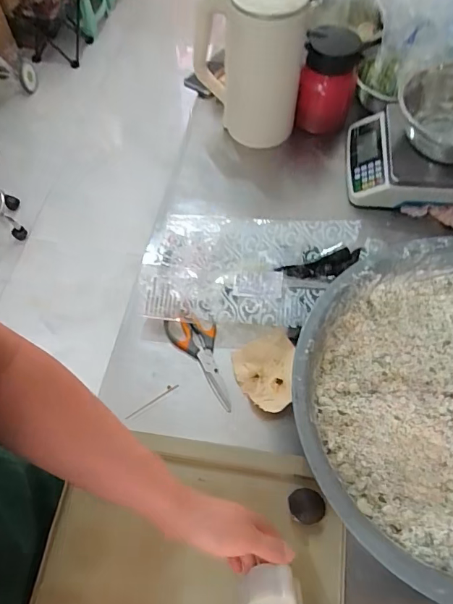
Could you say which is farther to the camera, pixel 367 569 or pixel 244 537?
pixel 367 569

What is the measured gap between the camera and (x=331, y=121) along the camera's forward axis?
93.3 centimetres

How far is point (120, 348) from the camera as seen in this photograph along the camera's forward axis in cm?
66.6

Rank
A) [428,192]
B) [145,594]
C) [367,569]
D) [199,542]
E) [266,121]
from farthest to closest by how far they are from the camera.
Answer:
[266,121]
[428,192]
[367,569]
[145,594]
[199,542]

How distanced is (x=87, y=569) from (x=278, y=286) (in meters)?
0.49

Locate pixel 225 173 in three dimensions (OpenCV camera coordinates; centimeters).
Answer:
(-0.3, -25.9, 94.1)

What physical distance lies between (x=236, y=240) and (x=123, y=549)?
525 mm

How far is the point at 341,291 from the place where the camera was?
22.80 inches

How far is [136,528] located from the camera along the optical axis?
50.7 cm

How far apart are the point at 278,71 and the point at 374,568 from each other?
3.013ft

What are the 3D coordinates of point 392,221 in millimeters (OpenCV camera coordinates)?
(308, -137, 800)

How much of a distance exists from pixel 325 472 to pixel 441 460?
0.16 metres

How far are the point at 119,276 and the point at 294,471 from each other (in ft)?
4.87

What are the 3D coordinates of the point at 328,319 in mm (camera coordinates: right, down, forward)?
(140, 30, 566)

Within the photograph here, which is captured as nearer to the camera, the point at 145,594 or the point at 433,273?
the point at 145,594

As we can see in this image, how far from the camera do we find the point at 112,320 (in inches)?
73.69

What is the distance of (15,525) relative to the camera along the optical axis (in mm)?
463

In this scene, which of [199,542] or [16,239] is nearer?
[199,542]

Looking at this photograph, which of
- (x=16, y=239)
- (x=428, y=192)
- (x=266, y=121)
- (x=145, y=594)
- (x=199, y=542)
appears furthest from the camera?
(x=16, y=239)

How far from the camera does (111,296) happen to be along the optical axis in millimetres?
1866

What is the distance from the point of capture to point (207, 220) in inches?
30.59

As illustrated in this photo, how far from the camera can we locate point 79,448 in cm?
34.9

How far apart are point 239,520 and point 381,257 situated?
1.380ft
